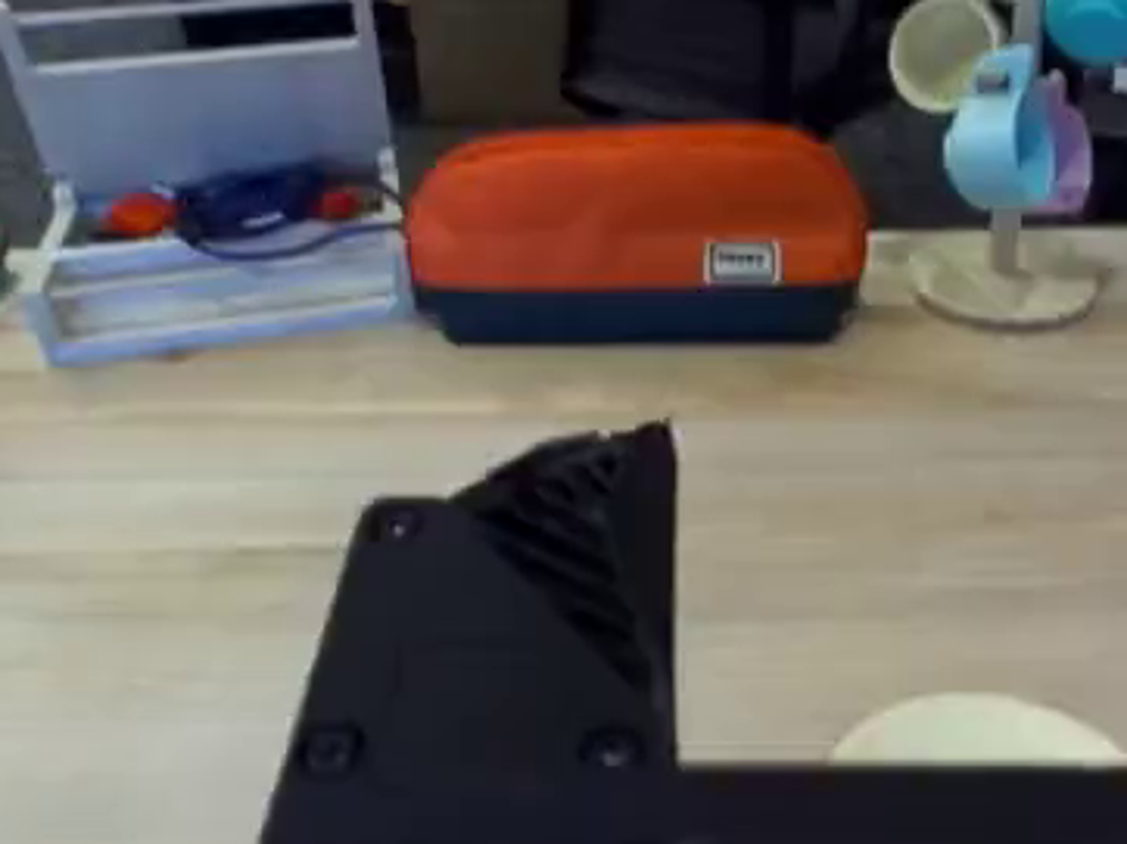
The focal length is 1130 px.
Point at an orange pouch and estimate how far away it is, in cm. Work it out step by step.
Position in the image: (639, 232)
Endpoints: (409, 233), (863, 233)
Size in the image = 863 - 409 = 454 px
Actual size ~ 22.9 cm
Distance from the camera = focal length * actual size / size in the image = 1130 * 22.9 / 454 = 57.0 cm
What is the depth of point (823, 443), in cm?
50.9
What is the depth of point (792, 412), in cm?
53.0
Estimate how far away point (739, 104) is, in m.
1.954
